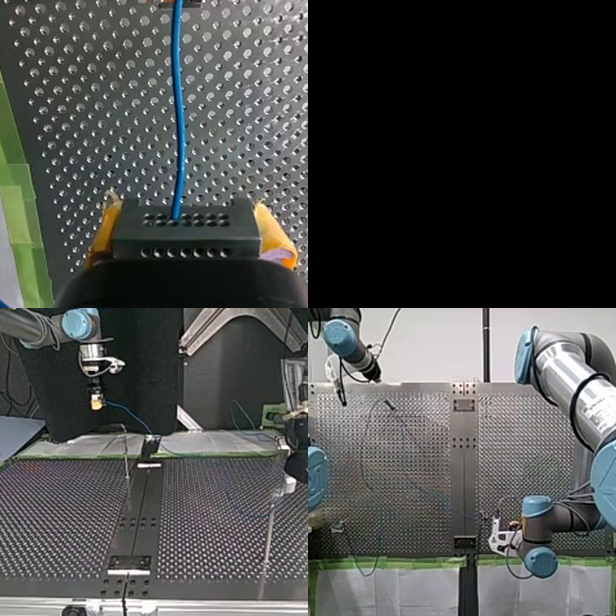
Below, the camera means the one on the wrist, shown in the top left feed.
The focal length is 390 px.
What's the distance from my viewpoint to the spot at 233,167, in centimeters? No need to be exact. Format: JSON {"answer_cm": 44}
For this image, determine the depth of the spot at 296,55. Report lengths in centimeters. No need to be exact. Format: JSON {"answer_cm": 39}
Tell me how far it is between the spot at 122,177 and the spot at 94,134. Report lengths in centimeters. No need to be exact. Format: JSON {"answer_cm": 6}
